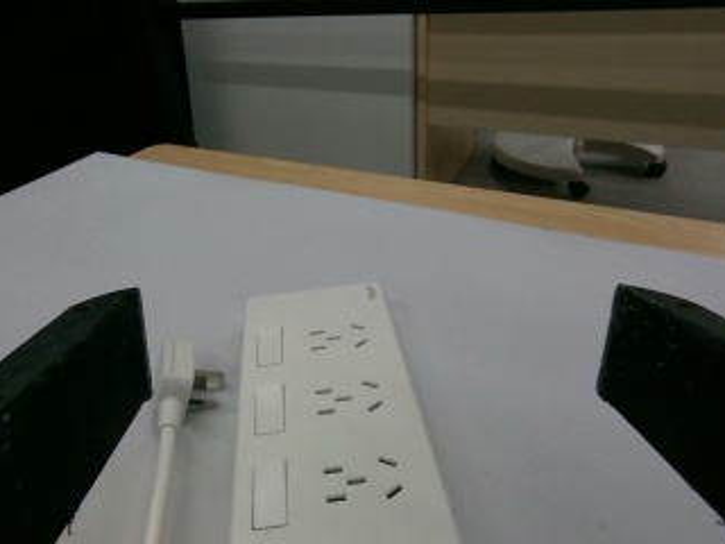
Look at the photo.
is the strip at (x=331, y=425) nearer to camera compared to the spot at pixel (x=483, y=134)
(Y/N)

Y

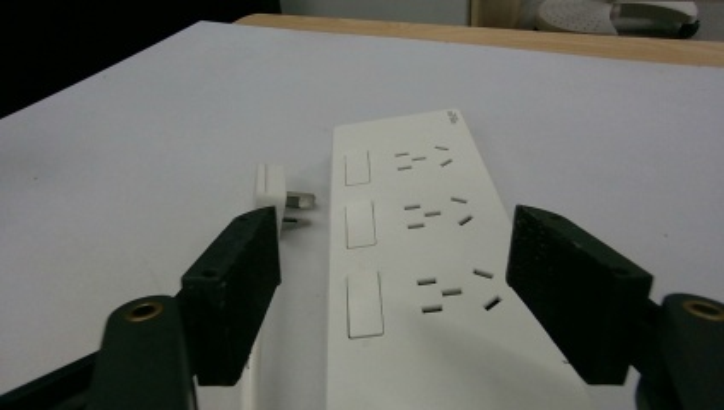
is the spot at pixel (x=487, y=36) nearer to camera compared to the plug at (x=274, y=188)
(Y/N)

N

